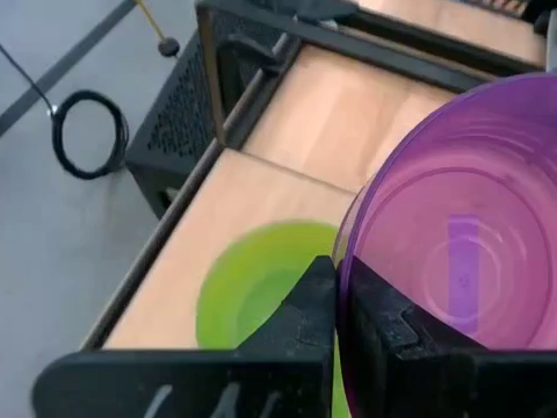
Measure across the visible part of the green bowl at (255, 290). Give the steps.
True size ≈ 9.4 cm
Opposite edges: (196, 336), (307, 221)
Size in pixels = √((307 - 196)² + (336 - 221)²) = 160 px
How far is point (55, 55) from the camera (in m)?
1.530
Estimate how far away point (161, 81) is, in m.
1.512
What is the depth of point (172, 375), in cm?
3.4
